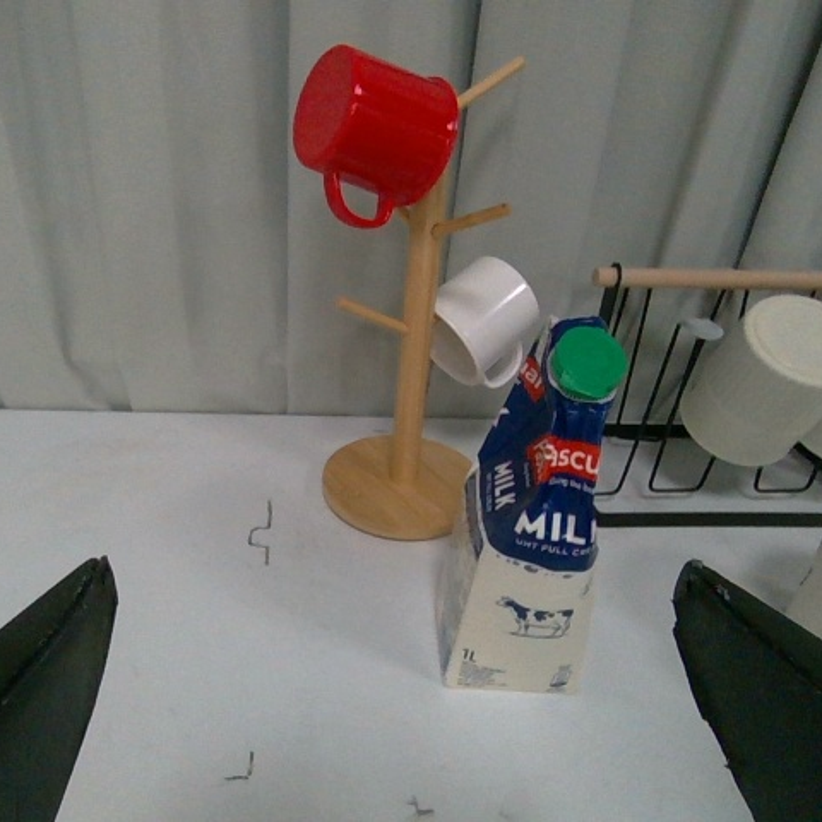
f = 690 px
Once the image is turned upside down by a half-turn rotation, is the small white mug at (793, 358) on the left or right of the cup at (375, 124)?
Left.
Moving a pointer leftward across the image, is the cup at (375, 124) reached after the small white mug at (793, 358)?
Yes.
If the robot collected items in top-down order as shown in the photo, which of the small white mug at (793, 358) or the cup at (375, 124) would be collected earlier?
The cup.
